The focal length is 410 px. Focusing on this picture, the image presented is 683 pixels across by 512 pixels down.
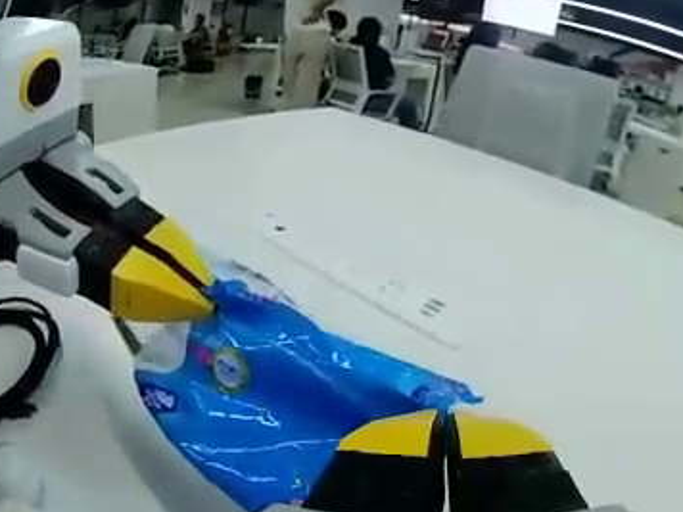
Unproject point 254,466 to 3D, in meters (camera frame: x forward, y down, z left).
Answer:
(0.127, 0.073, 0.034)

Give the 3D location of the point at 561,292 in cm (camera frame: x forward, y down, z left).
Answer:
(37.6, 4.1, -22.4)

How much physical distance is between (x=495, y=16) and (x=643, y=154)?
167.8 centimetres

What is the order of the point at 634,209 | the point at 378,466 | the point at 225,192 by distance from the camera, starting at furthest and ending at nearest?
the point at 634,209, the point at 225,192, the point at 378,466

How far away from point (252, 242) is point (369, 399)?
0.309 metres

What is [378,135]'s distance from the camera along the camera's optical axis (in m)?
0.868

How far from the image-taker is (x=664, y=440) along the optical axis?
0.206 metres

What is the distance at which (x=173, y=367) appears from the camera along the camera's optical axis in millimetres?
155

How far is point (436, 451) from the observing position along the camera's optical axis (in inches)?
3.60

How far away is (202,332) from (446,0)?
4093 millimetres

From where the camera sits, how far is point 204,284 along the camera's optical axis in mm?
172

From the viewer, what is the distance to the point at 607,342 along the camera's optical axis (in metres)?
0.307

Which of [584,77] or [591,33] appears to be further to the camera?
[591,33]

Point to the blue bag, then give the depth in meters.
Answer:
(265,405), 0.143 meters

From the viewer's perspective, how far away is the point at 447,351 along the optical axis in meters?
0.299

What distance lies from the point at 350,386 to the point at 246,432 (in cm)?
4.3

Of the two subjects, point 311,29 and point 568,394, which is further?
point 311,29

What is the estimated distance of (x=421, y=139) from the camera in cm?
87.5

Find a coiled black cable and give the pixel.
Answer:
(2,342)
